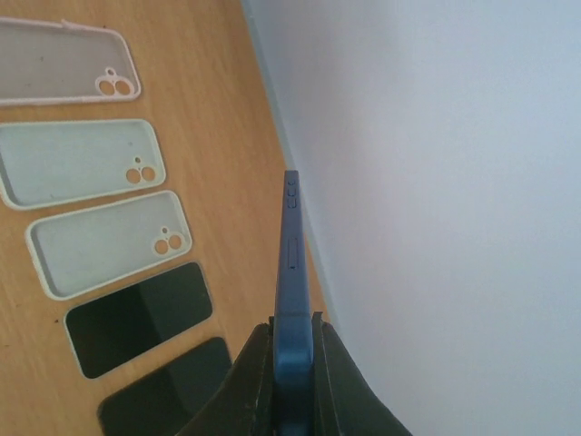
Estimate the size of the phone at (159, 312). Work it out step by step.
Real size ≈ 14.3 cm
Endpoints: (73, 347), (208, 294)
Size in the image = √((208 − 73)² + (347 − 294)²) = 145 px
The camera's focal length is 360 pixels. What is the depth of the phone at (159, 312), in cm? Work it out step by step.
Distance from the camera = focal length × real size / size in the image = 360 × 14.3 / 145 = 35.5 cm
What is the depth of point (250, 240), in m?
0.488
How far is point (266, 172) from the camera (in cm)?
52.8
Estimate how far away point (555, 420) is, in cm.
42.7
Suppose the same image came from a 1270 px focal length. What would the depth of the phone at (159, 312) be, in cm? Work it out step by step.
Distance from the camera = focal length × real size / size in the image = 1270 × 14.3 / 145 = 125.2 cm
